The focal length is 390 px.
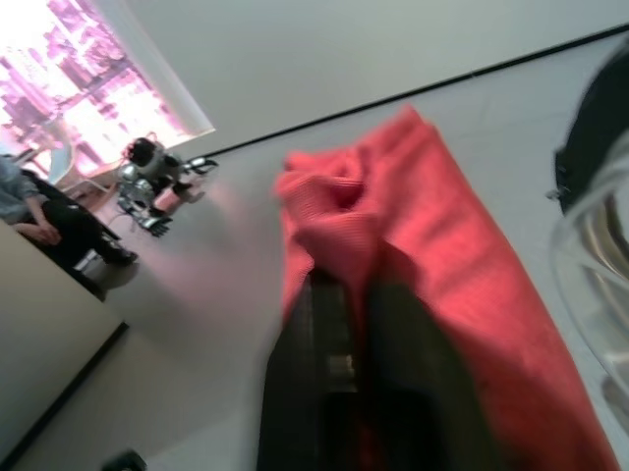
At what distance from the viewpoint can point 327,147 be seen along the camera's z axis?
72.32 inches

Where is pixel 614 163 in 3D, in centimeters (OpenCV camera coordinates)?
(23.2, -5.5, 29.4)

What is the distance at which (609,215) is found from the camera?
1.050 feet

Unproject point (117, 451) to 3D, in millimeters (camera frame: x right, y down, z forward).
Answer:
(-577, 641, 1124)

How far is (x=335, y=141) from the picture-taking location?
184.4 centimetres

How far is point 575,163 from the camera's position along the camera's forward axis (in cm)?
34.9

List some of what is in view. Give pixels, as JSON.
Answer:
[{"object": "seated person", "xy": [39, 211]}, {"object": "small machine", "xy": [152, 183]}]

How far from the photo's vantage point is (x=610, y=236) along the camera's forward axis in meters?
0.33

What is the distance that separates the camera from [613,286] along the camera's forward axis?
1.124ft

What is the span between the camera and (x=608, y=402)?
617 mm

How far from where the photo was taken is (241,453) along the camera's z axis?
0.93 metres
